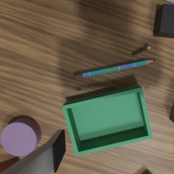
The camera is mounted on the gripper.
I need the actual distance from the pencil @ (x=112, y=68) to the block @ (x=171, y=21), not the on-screen one.
A. 6.5 centimetres
B. 9.8 centimetres
B.
Determine whether the bolt @ (x=141, y=50) is located at a distance greater than 20 centimetres from the camera.
A. No
B. Yes
B.
From where the camera sits, does the pencil @ (x=112, y=68) lie nearer than the block @ (x=171, y=21)?
A. No
B. Yes
A.
Checking: how far is the surface at (x=11, y=83) from the bolt @ (x=141, y=50)?
A. 10.3 centimetres
B. 19.4 centimetres
C. 36.8 centimetres
B.
